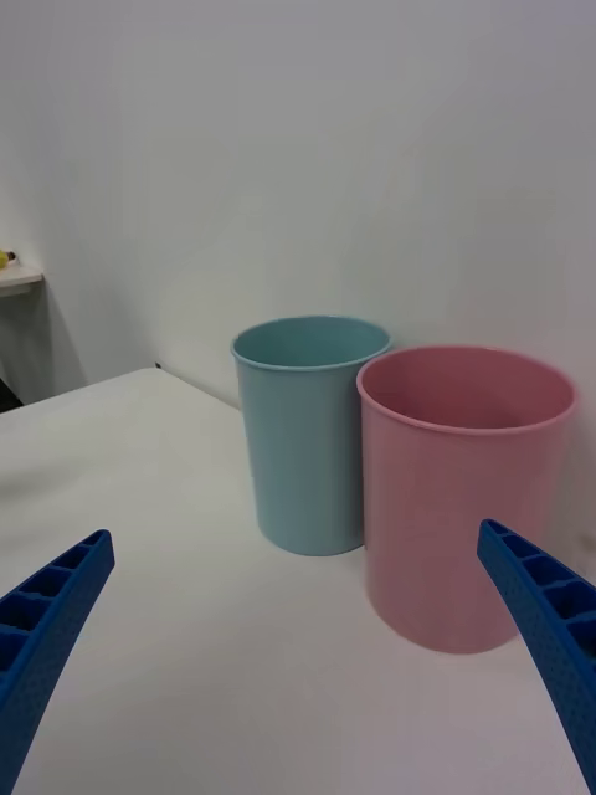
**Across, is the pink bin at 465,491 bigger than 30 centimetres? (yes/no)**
no

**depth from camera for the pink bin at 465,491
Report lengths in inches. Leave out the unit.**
13.4

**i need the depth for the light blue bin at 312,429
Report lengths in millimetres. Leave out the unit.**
455

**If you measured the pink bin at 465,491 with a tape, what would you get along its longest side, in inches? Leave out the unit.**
10.5

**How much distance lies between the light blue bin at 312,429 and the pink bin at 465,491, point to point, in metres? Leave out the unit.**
0.158

